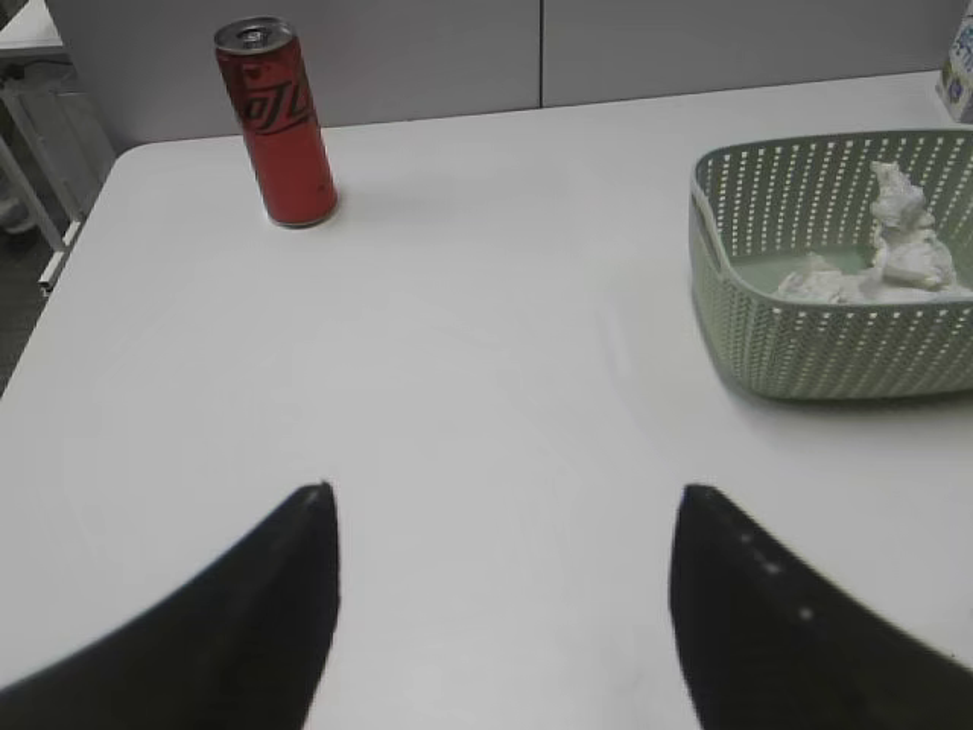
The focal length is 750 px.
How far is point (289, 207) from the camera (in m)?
0.56
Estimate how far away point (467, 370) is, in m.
0.46
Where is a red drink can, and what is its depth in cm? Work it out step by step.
Location: (277, 123)
Opposite edges: (242, 132), (315, 112)
Apparent span = √((315 − 242)² + (132 − 112)²) = 76 px
True span ≈ 5.2 cm
Depth = focal length × true span ÷ apparent span = 750 × 5.2 ÷ 76 = 51.3 cm
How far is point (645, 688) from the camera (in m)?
0.33
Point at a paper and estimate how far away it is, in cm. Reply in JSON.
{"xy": [903, 251], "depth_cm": 47.8}
